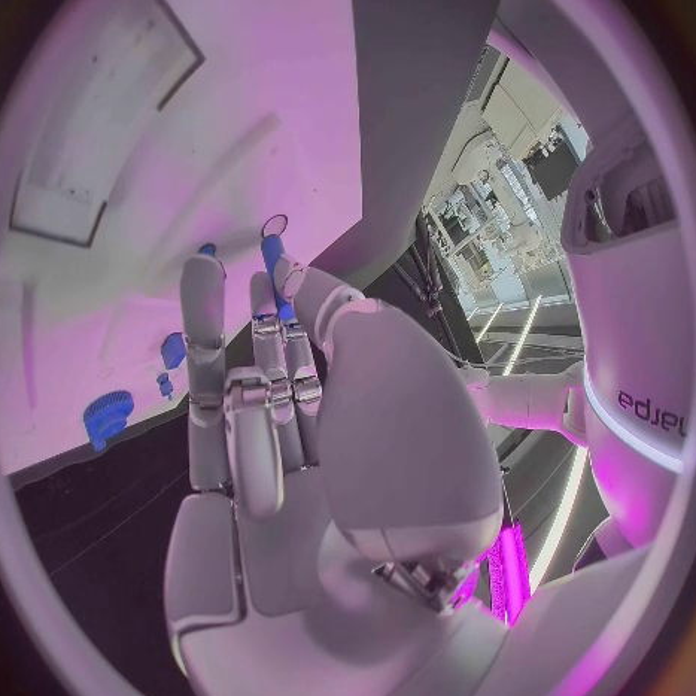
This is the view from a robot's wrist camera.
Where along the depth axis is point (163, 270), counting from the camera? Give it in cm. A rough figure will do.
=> About 9 cm.
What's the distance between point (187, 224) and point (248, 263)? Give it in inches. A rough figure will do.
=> About 3 in.
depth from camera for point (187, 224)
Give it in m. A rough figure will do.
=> About 0.08 m.
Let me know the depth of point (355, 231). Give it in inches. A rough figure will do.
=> About 10 in.
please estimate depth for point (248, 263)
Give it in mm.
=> About 147 mm.
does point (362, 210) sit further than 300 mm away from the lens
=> No.
